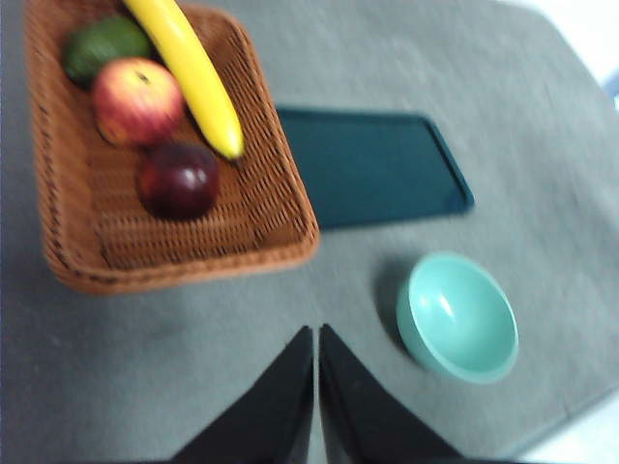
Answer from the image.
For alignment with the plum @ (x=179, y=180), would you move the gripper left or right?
Left.
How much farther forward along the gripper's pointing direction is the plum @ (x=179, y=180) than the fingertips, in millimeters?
224mm.
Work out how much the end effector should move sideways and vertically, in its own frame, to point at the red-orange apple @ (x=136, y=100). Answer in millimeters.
Left: 141mm and up: 47mm.
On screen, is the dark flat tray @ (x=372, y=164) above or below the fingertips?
Above.
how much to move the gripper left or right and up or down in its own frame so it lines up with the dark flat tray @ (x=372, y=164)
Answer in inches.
Right: 2.6in and down: 1.5in.
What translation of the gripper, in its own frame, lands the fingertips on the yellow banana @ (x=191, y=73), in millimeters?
Left: 115mm, up: 66mm and forward: 321mm.
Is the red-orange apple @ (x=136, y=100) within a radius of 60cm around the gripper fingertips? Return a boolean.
True
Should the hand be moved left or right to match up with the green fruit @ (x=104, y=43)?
Left.
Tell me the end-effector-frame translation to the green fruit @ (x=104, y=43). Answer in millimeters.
Left: 180mm, up: 90mm and forward: 300mm.
